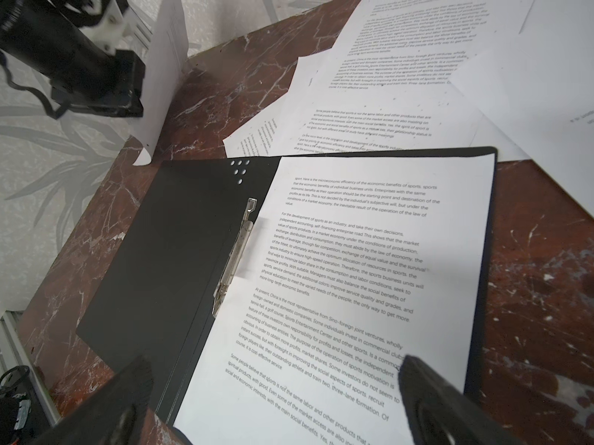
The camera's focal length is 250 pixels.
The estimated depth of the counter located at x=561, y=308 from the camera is 17.0 cm.
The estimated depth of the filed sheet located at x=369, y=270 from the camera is 22.3 cm.
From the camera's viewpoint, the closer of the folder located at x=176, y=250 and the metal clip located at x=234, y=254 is the metal clip.
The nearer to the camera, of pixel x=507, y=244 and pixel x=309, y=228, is pixel x=507, y=244.
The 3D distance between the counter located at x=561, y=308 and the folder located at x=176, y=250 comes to 37.4 cm.
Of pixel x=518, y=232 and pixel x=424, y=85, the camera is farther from pixel x=424, y=85.
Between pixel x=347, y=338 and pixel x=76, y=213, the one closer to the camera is pixel x=347, y=338.
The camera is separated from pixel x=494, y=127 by 23.3 cm.
